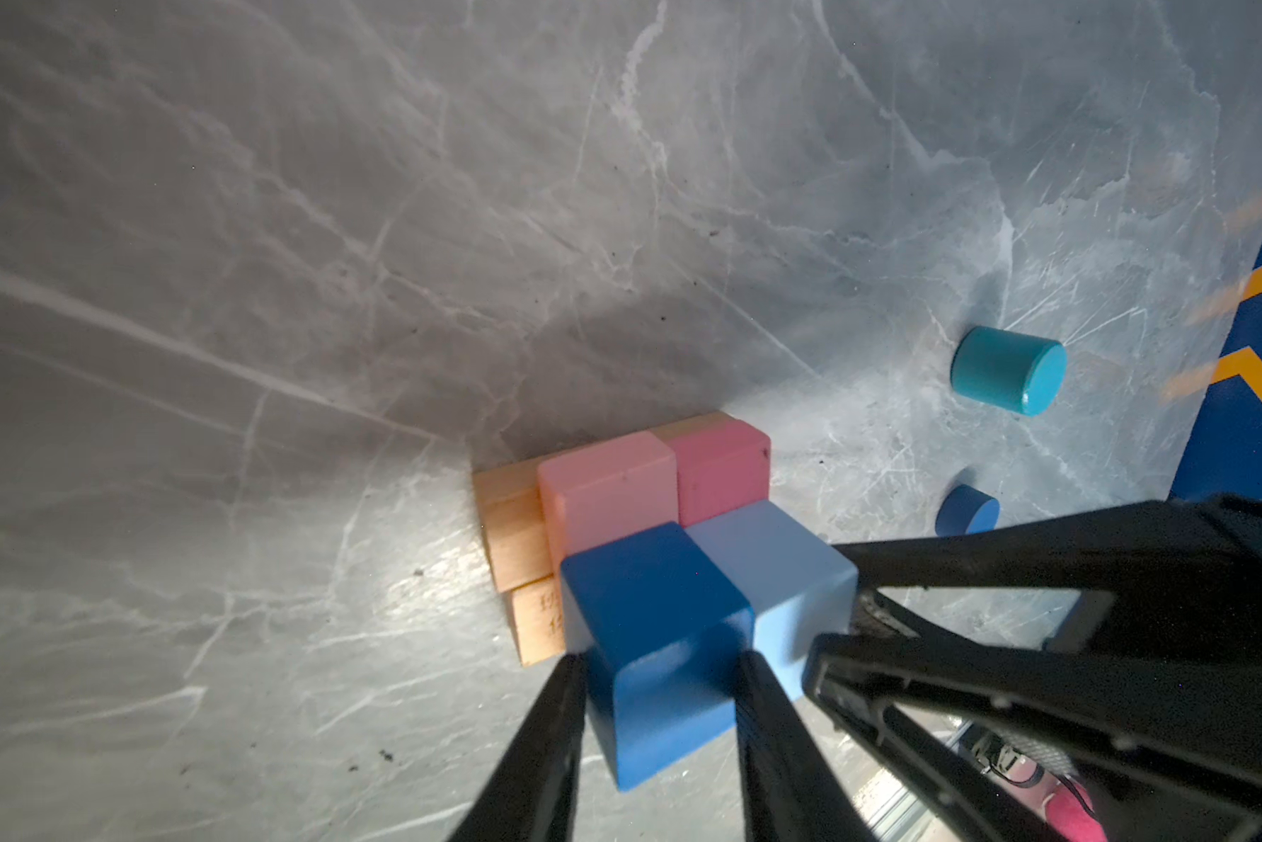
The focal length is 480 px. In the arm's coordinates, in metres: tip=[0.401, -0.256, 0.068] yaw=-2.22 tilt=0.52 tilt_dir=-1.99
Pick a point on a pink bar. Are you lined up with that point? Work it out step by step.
Pink bar: at (606, 486)
Going straight down, the gripper lands at: (658, 684)
Offset right in the picture ≈ 0.000 m
Offset up in the picture ≈ 0.029 m
Picture right, in the arm's axes = (cos(yaw), sin(yaw)) = (cos(-2.22), sin(-2.22)) = (-0.605, -0.797)
Picture up, in the arm's axes = (-sin(yaw), cos(yaw)) = (0.797, -0.605)
Move = offset right × picture right + offset up × picture up = 0.000 × (-0.605, -0.797) + 0.029 × (0.797, -0.605) = (0.023, -0.018) m
Target = tip + move = (0.401, -0.256) + (0.023, -0.018) = (0.424, -0.274) m
Distance to move = √(0.023² + (-0.018)²) = 0.029 m
Lined up (within 0.02 m)? 0.029 ≥ 0.02, so no
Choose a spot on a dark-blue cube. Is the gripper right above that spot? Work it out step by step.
Dark-blue cube: at (658, 616)
Going straight down, the gripper lands at: (658, 684)
Offset right in the picture ≈ 0.001 m
Offset up in the picture ≈ 0.016 m
Picture right, in the arm's axes = (cos(yaw), sin(yaw)) = (cos(-2.22), sin(-2.22)) = (-0.605, -0.797)
Picture up, in the arm's axes = (-sin(yaw), cos(yaw)) = (0.797, -0.605)
Move = offset right × picture right + offset up × picture up = 0.001 × (-0.605, -0.797) + 0.016 × (0.797, -0.605) = (0.012, -0.010) m
Target = tip + move = (0.401, -0.256) + (0.012, -0.010) = (0.413, -0.266) m
Distance to move = √(0.012² + (-0.010)²) = 0.016 m
Lined up (within 0.02 m)? 0.016 < 0.02, so yes
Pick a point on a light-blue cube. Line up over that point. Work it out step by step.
Light-blue cube: at (795, 581)
Going straight down, the gripper lands at: (658, 684)
Offset right in the picture ≈ 0.032 m
Offset up in the picture ≈ 0.013 m
Picture right, in the arm's axes = (cos(yaw), sin(yaw)) = (cos(-2.22), sin(-2.22)) = (-0.605, -0.797)
Picture up, in the arm's axes = (-sin(yaw), cos(yaw)) = (0.797, -0.605)
Move = offset right × picture right + offset up × picture up = 0.032 × (-0.605, -0.797) + 0.013 × (0.797, -0.605) = (-0.009, -0.033) m
Target = tip + move = (0.401, -0.256) + (-0.009, -0.033) = (0.392, -0.289) m
Distance to move = √((-0.009)² + (-0.033)²) = 0.034 m
Lined up already (within 0.02 m)? 0.034 ≥ 0.02, so no
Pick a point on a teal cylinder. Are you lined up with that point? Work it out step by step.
Teal cylinder: at (1007, 365)
Going straight down, the gripper lands at: (658, 684)
Offset right in the picture ≈ 0.180 m
Offset up in the picture ≈ 0.029 m
Picture right, in the arm's axes = (cos(yaw), sin(yaw)) = (cos(-2.22), sin(-2.22)) = (-0.605, -0.797)
Picture up, in the arm's axes = (-sin(yaw), cos(yaw)) = (0.797, -0.605)
Move = offset right × picture right + offset up × picture up = 0.180 × (-0.605, -0.797) + 0.029 × (0.797, -0.605) = (-0.086, -0.161) m
Target = tip + move = (0.401, -0.256) + (-0.086, -0.161) = (0.315, -0.417) m
Distance to move = √((-0.086)² + (-0.161)²) = 0.183 m
Lined up (within 0.02 m)? 0.183 ≥ 0.02, so no
